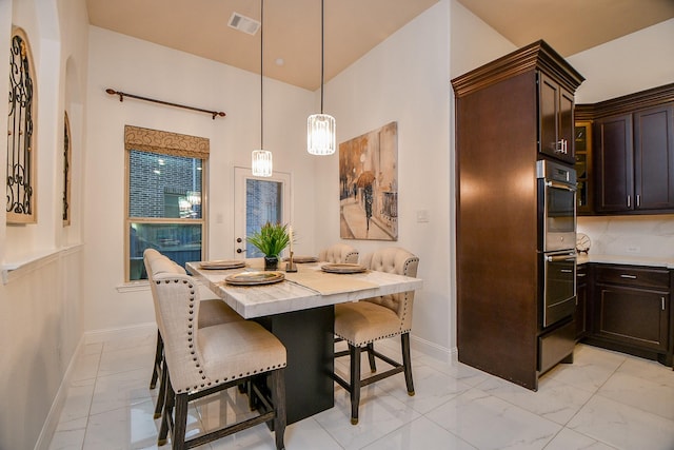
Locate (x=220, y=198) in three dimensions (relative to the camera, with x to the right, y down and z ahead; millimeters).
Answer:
(-1516, -343, 4082)

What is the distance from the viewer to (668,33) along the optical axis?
10.2ft

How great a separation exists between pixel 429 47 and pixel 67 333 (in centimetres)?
399

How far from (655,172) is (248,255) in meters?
4.52

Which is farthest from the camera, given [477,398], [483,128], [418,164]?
[418,164]

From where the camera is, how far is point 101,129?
3.38 meters

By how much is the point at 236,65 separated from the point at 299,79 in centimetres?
88

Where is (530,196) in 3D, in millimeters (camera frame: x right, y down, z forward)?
(1451, -214, 2354)

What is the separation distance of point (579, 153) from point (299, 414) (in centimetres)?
374

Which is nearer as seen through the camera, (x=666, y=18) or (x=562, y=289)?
(x=562, y=289)

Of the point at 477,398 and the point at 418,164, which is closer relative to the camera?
the point at 477,398

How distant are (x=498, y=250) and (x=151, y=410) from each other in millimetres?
2787

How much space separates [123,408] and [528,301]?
2.94 meters

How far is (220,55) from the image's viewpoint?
12.9 ft

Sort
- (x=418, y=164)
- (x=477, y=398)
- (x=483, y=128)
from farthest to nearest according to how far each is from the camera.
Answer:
(x=418, y=164), (x=483, y=128), (x=477, y=398)

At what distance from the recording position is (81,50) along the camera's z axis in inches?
114

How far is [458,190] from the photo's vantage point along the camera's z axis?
287 centimetres

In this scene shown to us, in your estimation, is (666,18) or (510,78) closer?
(510,78)

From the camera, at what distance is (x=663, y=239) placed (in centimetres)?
313

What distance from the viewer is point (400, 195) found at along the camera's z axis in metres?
3.36

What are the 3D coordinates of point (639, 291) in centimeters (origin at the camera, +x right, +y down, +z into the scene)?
(272, 60, 281)

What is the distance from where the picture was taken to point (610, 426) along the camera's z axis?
1.88 metres

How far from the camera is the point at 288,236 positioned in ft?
7.89
